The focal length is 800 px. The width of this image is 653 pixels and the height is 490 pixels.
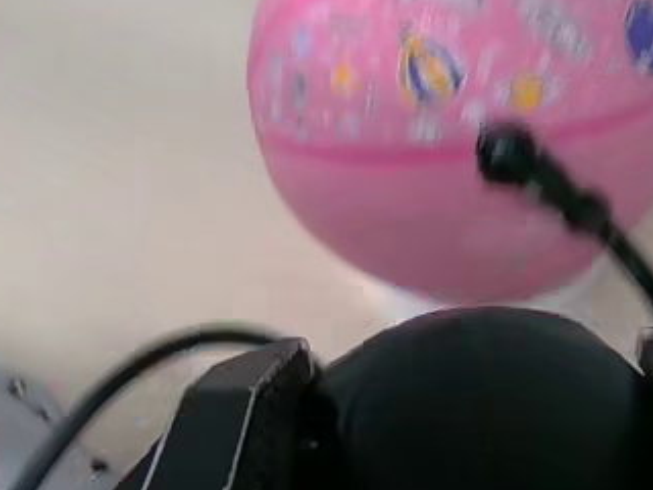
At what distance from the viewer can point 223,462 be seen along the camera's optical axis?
67 mm

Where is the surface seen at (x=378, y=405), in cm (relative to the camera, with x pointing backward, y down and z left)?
(-8.5, 1.7, -0.6)

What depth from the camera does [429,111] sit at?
264 millimetres

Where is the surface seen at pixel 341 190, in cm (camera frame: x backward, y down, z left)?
(-29.0, -1.9, -0.6)

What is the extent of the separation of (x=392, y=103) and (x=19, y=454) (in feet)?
0.521

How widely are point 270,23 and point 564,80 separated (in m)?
0.114

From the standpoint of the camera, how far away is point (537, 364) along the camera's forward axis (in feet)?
0.283

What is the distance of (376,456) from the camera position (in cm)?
8.0

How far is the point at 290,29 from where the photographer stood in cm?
29.5

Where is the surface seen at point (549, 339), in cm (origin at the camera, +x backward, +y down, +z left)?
(-9.1, 1.1, -2.6)

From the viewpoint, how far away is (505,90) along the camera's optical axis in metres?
0.259

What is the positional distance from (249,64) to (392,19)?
0.078m

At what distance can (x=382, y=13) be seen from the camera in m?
0.269

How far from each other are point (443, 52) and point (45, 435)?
17.1 cm

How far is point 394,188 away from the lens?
278 millimetres

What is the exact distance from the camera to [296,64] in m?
0.291
